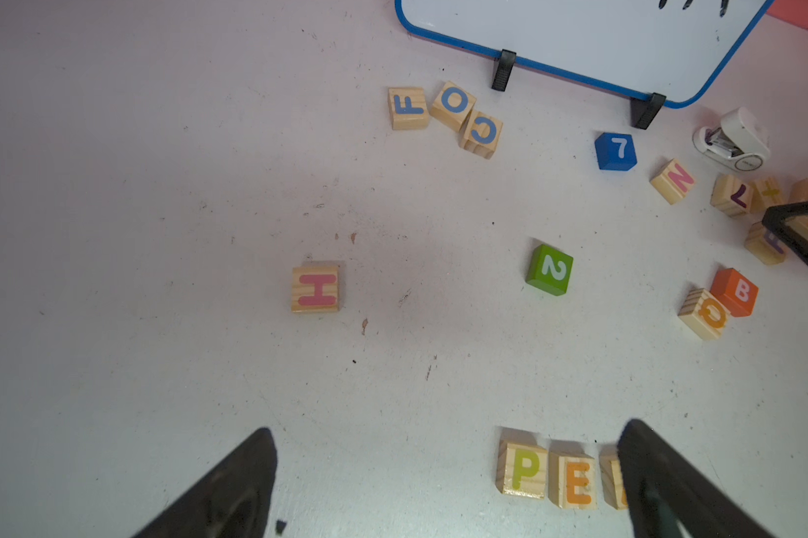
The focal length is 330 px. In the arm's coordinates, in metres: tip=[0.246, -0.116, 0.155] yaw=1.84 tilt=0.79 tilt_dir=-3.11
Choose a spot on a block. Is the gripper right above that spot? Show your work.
Block: pixel (523, 461)
Where the gripper would land: (386, 401)
Gap right in the image ≈ 0.093 m
Gap up in the image ≈ -0.036 m
Image right, in the arm's axes = (cos(yaw), sin(yaw)) = (cos(1.84), sin(1.84)) = (-0.266, 0.964)
Image up, in the arm's axes = (-sin(yaw), cos(yaw)) = (-0.964, -0.266)
Move = gap right × image right + gap up × image up = 0.093 × (-0.266, 0.964) + (-0.036) × (-0.964, -0.266) = (0.010, 0.099) m
New position = tip + move = (0.246, -0.116) + (0.010, 0.099) = (0.256, -0.017) m
Length of the move = √(0.010² + 0.099²) = 0.100 m
Lined up (within 0.02 m)? 0.100 ≥ 0.02, so no
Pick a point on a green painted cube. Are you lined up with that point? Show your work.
Green painted cube: pixel (549, 270)
Where the gripper would land: (386, 401)
Gap right in the image ≈ 0.123 m
Gap up in the image ≈ 0.090 m
Image right, in the arm's axes = (cos(yaw), sin(yaw)) = (cos(1.84), sin(1.84)) = (-0.266, 0.964)
Image up, in the arm's axes = (-sin(yaw), cos(yaw)) = (-0.964, -0.266)
Move = gap right × image right + gap up × image up = 0.123 × (-0.266, 0.964) + 0.090 × (-0.964, -0.266) = (-0.119, 0.095) m
New position = tip + move = (0.246, -0.116) + (-0.119, 0.095) = (0.127, -0.021) m
Length of the move = √((-0.119)² + 0.095²) = 0.152 m
Lined up (within 0.02 m)? 0.152 ≥ 0.02, so no
